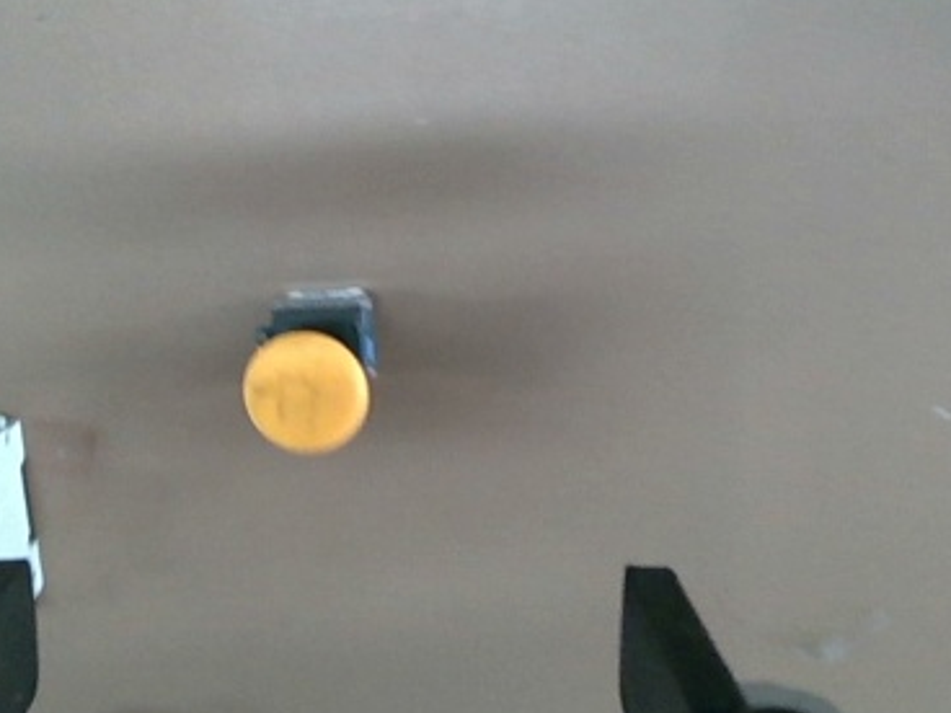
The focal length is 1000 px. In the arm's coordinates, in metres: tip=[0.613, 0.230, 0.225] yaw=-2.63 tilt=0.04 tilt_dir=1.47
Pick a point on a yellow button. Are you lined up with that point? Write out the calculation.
Yellow button: at (303, 381)
Going straight down, the gripper lands at: (385, 294)
Gap right in the picture ≈ -0.023 m
Gap up in the picture ≈ -0.011 m
Picture right, in the arm's axes = (cos(yaw), sin(yaw)) = (cos(-2.63), sin(-2.63)) = (-0.872, -0.490)
Picture up, in the arm's axes = (-sin(yaw), cos(yaw)) = (0.490, -0.872)
Move = gap right × picture right + gap up × picture up = -0.023 × (-0.872, -0.490) + (-0.011) × (0.490, -0.872) = (0.015, 0.021) m
Target = tip + move = (0.613, 0.230) + (0.015, 0.021) = (0.628, 0.251) m
Distance to move = √(0.015² + 0.021²) = 0.026 m
Lined up (within 0.02 m)? 0.026 ≥ 0.02, so no
